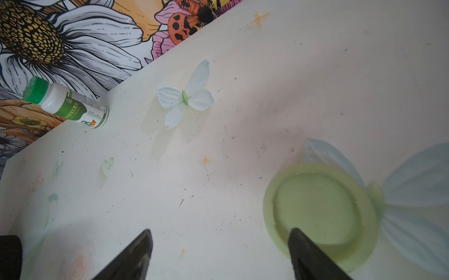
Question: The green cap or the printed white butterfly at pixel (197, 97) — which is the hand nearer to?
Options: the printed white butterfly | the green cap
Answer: the printed white butterfly

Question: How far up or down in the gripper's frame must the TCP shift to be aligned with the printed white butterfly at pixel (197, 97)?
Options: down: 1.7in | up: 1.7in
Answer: up: 1.7in

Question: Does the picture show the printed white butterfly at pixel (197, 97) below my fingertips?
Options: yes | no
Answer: no

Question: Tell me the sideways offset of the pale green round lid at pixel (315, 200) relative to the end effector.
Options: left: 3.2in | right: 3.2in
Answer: right: 3.2in

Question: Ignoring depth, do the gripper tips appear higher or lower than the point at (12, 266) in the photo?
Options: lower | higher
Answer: higher

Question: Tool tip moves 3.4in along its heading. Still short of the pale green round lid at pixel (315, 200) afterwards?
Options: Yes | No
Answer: No

